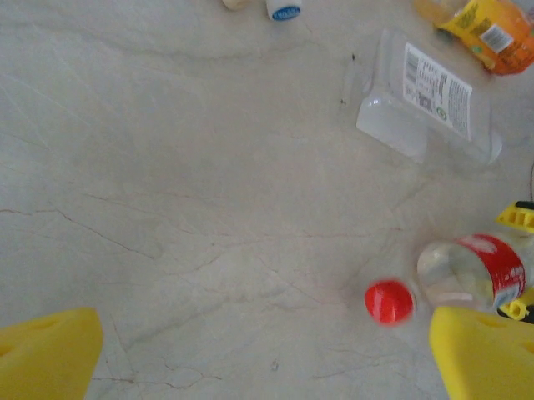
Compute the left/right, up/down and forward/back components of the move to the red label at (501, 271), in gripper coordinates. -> right: 17.4 cm / down: 7.8 cm / forward: 12.2 cm
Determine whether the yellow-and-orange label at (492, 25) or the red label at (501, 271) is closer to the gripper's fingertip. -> the red label
